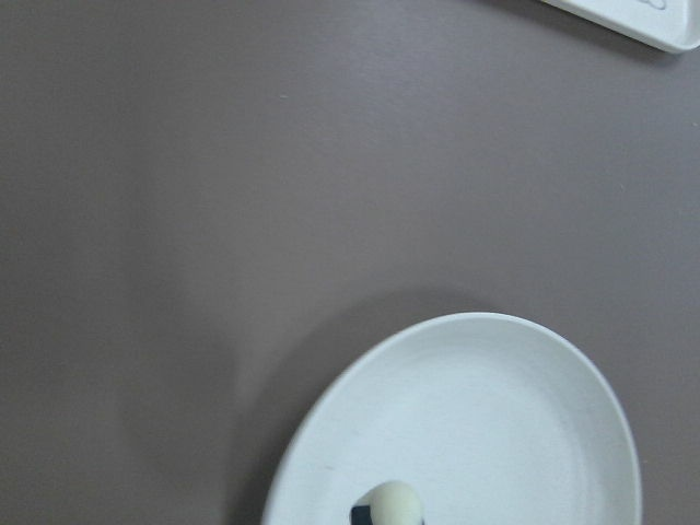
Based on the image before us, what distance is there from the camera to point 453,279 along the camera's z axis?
27.0 cm

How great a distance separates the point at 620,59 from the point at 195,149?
280 millimetres

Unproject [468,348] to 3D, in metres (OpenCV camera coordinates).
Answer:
(0.058, 0.041, 0.251)

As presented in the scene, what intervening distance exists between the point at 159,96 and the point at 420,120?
132mm

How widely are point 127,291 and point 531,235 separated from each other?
0.699ft

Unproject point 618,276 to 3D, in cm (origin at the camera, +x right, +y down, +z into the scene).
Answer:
(16.3, 0.6, 30.9)

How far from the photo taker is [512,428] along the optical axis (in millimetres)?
264

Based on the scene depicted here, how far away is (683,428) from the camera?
311 mm

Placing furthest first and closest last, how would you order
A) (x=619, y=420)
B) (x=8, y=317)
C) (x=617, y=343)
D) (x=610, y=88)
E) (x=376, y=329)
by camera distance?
1. (x=610, y=88)
2. (x=617, y=343)
3. (x=619, y=420)
4. (x=376, y=329)
5. (x=8, y=317)

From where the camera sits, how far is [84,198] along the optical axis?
21.5 centimetres

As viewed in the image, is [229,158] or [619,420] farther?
[619,420]

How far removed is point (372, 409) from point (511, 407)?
3.12 inches

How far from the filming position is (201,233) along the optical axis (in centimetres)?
22.9

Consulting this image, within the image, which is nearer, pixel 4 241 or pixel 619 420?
pixel 4 241

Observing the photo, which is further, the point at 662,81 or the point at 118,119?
the point at 662,81

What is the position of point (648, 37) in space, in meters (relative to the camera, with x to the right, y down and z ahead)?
(0.196, -0.150, 0.334)

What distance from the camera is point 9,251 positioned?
0.204m

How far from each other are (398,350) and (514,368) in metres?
0.069

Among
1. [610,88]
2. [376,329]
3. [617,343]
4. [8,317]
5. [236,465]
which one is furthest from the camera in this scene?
[610,88]

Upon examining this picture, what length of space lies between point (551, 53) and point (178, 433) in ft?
0.979

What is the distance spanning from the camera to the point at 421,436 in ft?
0.807

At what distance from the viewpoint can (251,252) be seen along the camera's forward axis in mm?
236

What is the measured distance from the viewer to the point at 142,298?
0.218 m
